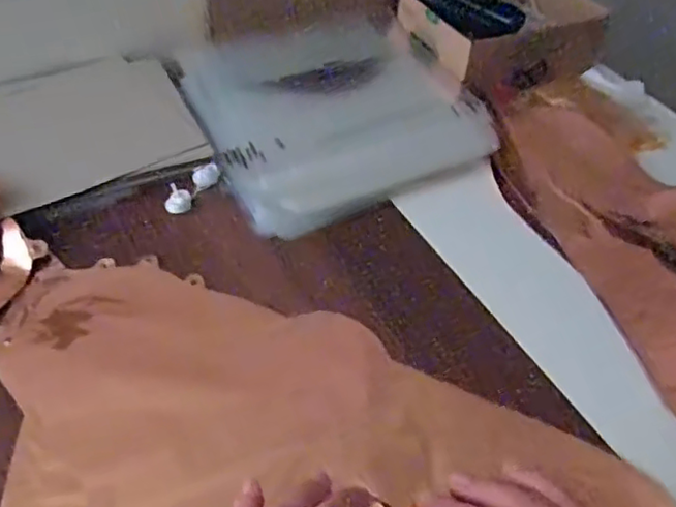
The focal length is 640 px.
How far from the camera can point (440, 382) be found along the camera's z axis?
41.9 centimetres

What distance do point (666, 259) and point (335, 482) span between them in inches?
12.98

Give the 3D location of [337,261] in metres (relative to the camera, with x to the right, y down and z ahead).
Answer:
(0.000, 0.006, 0.487)

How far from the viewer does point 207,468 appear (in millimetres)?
369

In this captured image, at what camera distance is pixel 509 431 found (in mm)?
392

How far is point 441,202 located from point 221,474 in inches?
11.20

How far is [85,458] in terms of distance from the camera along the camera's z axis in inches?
14.43

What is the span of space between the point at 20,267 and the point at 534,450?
1.201 ft

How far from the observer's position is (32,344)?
1.376 feet

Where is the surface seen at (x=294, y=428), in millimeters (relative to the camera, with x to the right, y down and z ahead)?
(-27, 107, 393)

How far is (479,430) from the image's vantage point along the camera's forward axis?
0.393 m

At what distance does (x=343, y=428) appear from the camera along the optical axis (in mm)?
395

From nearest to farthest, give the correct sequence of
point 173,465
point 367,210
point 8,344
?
point 173,465
point 8,344
point 367,210

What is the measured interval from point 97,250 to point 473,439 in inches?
11.73

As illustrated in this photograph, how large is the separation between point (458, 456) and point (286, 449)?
0.333 feet

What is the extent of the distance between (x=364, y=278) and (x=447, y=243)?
3.45 inches

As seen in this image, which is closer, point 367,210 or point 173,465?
point 173,465

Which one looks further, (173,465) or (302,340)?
(302,340)

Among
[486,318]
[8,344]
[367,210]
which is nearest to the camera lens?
[8,344]

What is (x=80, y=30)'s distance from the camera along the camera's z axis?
593 millimetres

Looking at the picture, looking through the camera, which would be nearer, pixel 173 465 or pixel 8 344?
pixel 173 465

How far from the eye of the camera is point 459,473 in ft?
1.223

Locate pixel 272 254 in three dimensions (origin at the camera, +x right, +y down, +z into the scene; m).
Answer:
(-0.050, 0.000, 0.487)
